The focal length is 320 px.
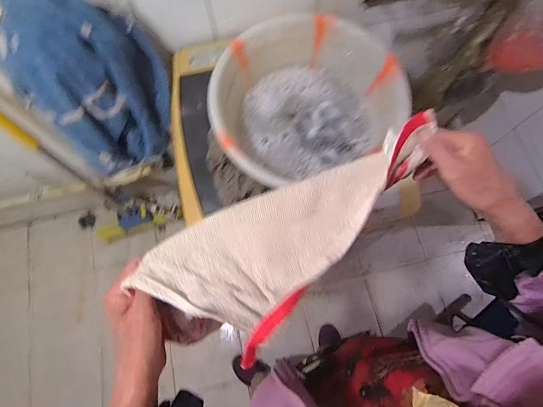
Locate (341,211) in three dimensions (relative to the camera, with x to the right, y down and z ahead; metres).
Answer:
(0.075, 0.008, 0.346)

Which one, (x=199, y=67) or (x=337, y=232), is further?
(x=199, y=67)

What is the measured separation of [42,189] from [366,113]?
43.59 inches

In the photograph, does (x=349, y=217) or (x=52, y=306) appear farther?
(x=52, y=306)

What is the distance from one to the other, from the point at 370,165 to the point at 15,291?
61.67 inches

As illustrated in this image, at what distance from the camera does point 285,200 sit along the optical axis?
0.345m

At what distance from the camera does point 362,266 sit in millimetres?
1348

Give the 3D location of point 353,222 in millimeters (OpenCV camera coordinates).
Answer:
(84, 20, 332)

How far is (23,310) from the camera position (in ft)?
4.312

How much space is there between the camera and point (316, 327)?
128.0 cm

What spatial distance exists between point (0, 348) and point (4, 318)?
0.110 m

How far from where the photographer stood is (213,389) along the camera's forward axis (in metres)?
1.289

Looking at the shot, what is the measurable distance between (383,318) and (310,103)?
39.21 inches

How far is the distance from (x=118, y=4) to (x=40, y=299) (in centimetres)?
123.6

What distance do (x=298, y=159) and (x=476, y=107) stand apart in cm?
94.6

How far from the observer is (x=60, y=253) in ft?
4.487

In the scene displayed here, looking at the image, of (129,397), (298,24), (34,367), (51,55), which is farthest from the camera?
(34,367)

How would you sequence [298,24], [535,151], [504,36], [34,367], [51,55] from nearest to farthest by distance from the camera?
[51,55] < [298,24] < [504,36] < [535,151] < [34,367]

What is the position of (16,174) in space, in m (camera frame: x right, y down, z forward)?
(-1.065, -0.121, 1.346)

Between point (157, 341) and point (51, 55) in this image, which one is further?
point (51, 55)

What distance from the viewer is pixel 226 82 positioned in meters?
0.592

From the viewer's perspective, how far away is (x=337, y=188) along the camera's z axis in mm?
350

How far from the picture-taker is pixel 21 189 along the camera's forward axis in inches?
54.03
